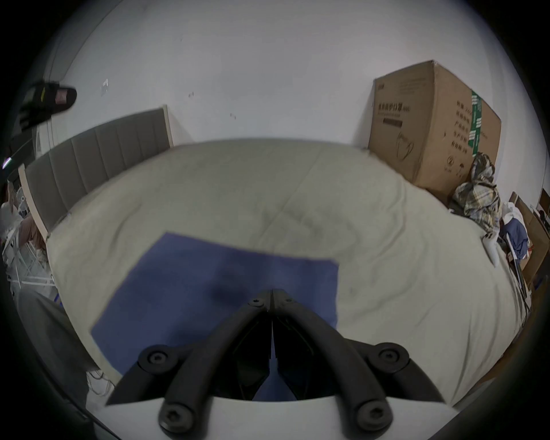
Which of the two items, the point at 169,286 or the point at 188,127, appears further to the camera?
the point at 188,127

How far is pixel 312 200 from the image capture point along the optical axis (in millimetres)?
331

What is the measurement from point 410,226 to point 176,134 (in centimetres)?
154.5

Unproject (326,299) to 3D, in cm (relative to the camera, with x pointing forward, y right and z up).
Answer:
(16.2, 5.7, -8.8)

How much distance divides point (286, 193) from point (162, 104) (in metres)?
1.437

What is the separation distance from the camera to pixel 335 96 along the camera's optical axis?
2.529ft

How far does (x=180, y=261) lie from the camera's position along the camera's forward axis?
0.198 m

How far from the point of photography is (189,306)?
0.149 metres

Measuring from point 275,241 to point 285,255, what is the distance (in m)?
0.029

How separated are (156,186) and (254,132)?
0.804 m

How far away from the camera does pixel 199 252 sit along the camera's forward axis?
214mm

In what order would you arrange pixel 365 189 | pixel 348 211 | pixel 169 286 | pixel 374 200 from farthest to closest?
pixel 365 189, pixel 374 200, pixel 348 211, pixel 169 286

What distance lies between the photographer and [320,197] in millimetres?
340

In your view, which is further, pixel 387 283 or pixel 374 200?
pixel 374 200

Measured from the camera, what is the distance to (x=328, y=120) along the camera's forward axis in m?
0.876

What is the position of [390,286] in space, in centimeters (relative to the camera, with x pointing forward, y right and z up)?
(16.6, 15.1, -8.5)

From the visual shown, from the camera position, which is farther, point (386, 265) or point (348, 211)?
point (348, 211)

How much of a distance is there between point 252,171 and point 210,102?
2.992 feet

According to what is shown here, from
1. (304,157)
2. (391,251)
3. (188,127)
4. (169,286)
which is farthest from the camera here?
(188,127)

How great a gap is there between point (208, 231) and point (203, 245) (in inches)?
1.39

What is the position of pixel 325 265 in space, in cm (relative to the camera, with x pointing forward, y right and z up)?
(20.1, 6.5, -5.9)

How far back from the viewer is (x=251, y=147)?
749mm

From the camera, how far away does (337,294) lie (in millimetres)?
167
